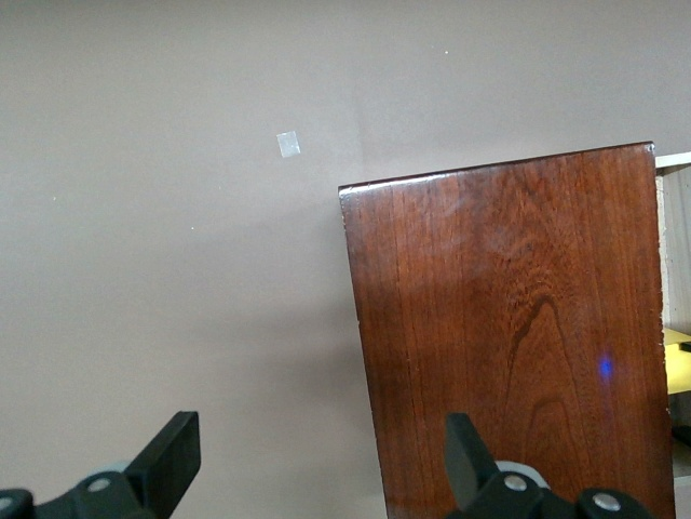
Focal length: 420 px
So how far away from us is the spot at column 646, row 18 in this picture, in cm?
51.6 centimetres
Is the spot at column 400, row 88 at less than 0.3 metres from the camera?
No
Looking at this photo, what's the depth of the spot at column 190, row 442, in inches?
5.7 inches
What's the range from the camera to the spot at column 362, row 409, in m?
0.576 metres
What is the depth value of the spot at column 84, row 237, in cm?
54.7 centimetres
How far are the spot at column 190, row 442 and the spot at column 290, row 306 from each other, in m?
0.415 metres
